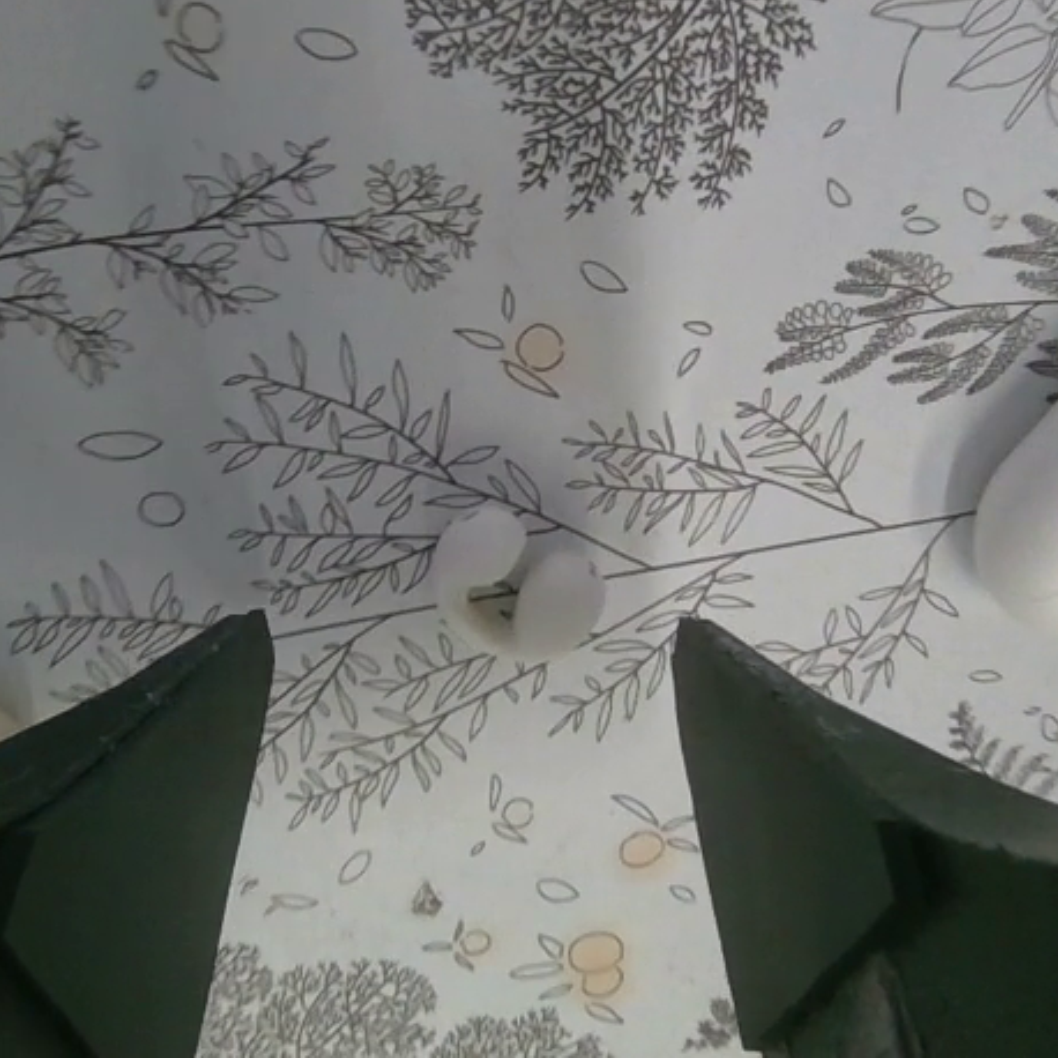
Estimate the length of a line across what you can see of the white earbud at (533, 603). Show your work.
Actual size: about 3.0 cm
Edge pixels: (437, 546), (588, 636)
Apparent size = sqrt((588 - 437)^2 + (636 - 546)^2) = 176 px
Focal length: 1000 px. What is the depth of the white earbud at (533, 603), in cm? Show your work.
Distance from the camera = focal length * actual size / apparent size = 1000 * 3.0 / 176 = 17.0 cm
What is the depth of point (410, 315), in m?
0.15
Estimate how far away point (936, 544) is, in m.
0.18
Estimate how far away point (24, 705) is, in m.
0.15
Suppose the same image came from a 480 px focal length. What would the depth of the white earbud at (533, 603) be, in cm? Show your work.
Distance from the camera = focal length * actual size / apparent size = 480 * 3.0 / 176 = 8.2 cm
